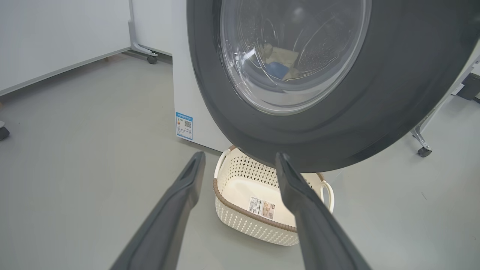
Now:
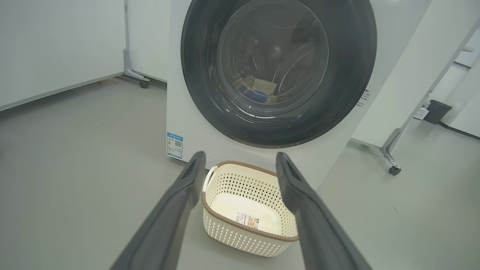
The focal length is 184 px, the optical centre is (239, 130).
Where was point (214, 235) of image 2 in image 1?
[227, 223]
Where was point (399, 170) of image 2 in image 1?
[429, 152]
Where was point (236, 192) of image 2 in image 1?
[250, 175]
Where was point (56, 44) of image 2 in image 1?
[56, 18]
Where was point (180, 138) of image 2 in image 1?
[190, 119]
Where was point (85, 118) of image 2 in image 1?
[93, 97]
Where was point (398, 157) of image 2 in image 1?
[427, 137]
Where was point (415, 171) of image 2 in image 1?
[446, 153]
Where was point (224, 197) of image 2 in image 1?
[238, 181]
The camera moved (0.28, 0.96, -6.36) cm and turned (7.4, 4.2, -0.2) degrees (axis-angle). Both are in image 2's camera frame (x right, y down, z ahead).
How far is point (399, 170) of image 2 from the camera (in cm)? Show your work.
Same point in image 1: (429, 152)
Lens distortion: too large to triangulate
Estimated depth: about 104.5 cm
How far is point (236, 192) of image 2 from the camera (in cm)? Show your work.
Same point in image 1: (250, 175)
Lens distortion: small
With the camera's turn undone = (250, 175) rotated by (-7.4, -4.2, 0.2) degrees = (236, 201)
Parallax in y = 201 - 192 = 9 px, too small to triangulate
Estimated depth: about 65.0 cm
